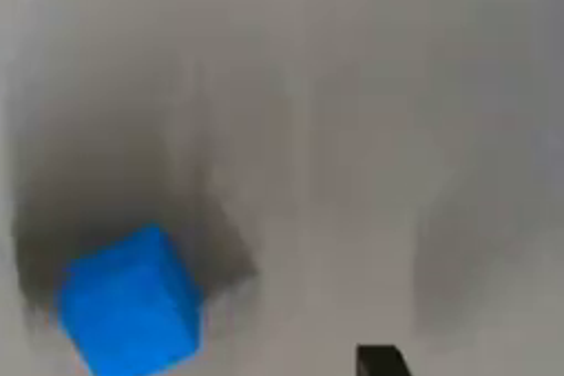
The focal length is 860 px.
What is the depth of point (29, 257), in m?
0.169
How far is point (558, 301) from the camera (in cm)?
16.9
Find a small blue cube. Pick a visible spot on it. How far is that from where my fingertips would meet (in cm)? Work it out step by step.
Where the fingertips would meet: at (150, 363), depth: about 15.6 cm
Small blue cube: at (129, 301), depth: about 15.4 cm
Ahead = object depth - fingertip depth = 15.4 - 15.6 = -0.2 cm
Right of the fingertips: about -0.4 cm
Down from the fingertips: about -1.2 cm
Distance = sqrt(ahead^2 + right^2 + down^2) = sqrt((-0.2)^2 + (-0.4)^2 + (-1.2)^2) = 1.3 cm
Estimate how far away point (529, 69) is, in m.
0.159
